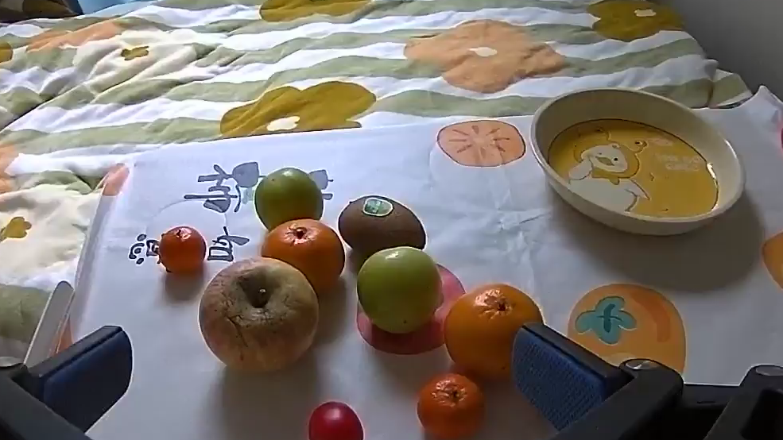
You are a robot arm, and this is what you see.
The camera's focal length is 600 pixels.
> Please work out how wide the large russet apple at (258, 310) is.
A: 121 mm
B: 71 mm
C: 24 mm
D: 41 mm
B
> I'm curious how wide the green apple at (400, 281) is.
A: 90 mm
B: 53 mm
B
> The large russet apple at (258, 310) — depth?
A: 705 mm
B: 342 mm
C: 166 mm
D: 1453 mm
B
